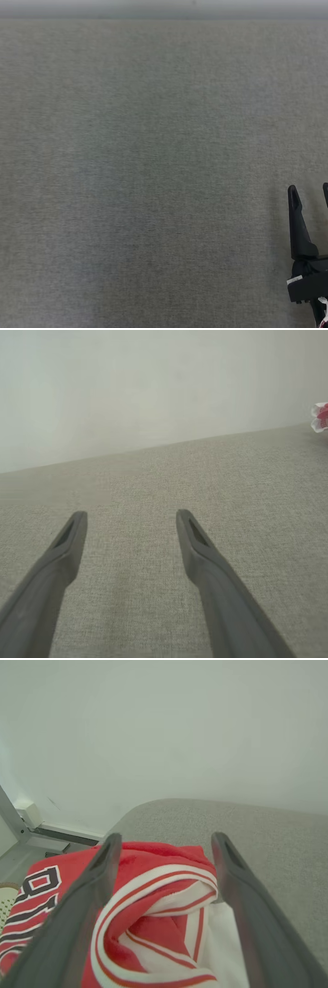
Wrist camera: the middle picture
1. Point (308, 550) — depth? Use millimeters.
150
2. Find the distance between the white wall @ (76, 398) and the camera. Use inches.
18.7
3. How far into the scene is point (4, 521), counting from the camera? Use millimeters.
230
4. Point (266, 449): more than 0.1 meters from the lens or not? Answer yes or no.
Yes.
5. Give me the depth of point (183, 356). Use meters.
0.433
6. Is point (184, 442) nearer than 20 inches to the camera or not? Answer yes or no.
Yes.
